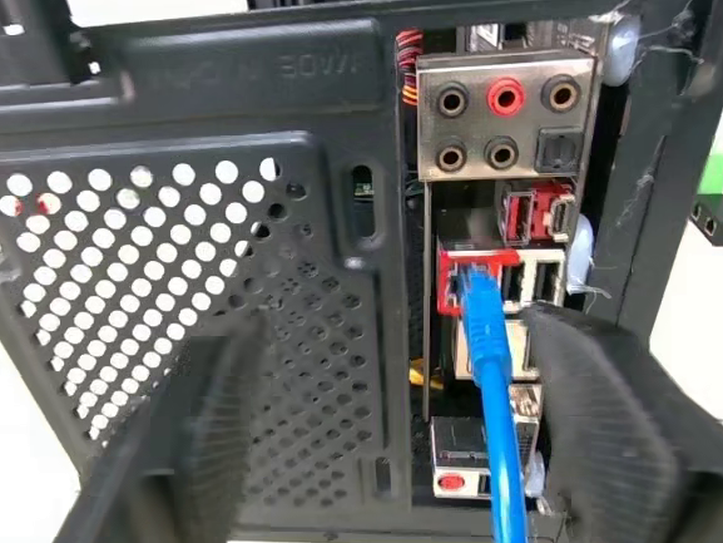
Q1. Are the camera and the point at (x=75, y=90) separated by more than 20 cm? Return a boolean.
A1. False

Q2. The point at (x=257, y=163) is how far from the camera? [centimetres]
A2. Roughly 11.7 cm.

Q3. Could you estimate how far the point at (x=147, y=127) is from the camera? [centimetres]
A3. Its depth is about 11.4 cm.

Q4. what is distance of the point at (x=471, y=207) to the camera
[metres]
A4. The depth is 0.144 m.

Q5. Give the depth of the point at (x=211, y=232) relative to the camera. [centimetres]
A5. The depth is 12.7 cm.

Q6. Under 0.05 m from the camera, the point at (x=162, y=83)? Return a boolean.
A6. False

